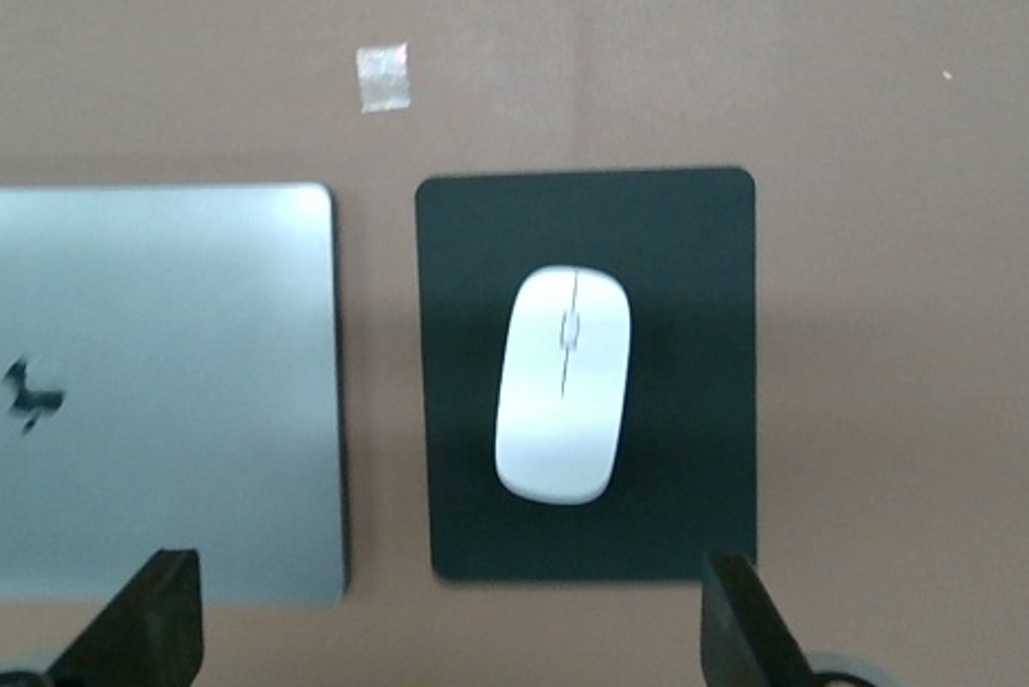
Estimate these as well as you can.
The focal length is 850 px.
Prompt: From the viewpoint of the camera, is the white mouse to the right or left of the silver laptop?
Response: right

Prompt: The white mouse wider than 0.031 m? Reply YES or NO.
Response: YES

